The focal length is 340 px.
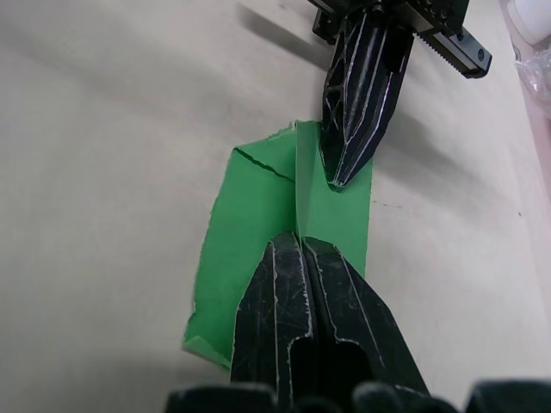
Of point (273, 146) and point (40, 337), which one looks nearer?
point (40, 337)

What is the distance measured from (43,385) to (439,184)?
0.187m

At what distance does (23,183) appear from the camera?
0.283 feet

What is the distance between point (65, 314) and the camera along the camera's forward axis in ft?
0.270

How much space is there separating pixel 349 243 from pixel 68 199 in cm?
9.6

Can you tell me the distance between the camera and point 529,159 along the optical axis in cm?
27.3

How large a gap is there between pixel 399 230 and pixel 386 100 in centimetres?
5.9

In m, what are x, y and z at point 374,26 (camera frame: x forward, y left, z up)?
(0.140, -0.041, 0.075)

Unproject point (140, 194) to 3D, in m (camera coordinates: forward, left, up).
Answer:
(0.101, 0.041, 0.003)

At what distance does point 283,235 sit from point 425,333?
0.089 meters

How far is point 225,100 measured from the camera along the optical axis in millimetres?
130

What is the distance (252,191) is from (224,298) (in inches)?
1.46

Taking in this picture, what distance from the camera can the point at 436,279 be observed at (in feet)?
0.519

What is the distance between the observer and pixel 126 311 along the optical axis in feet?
0.292

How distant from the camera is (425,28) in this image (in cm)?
13.8

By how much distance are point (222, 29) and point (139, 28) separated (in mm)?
35

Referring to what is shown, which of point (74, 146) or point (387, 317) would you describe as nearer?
point (387, 317)

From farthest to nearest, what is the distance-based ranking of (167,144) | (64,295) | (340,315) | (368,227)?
(368,227) → (167,144) → (64,295) → (340,315)

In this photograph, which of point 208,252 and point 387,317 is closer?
point 387,317

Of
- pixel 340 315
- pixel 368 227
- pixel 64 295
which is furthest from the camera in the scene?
pixel 368 227

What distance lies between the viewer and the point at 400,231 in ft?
0.511

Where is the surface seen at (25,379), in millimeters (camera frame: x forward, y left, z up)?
(75, 56, -39)

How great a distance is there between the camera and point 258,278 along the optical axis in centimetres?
7.5
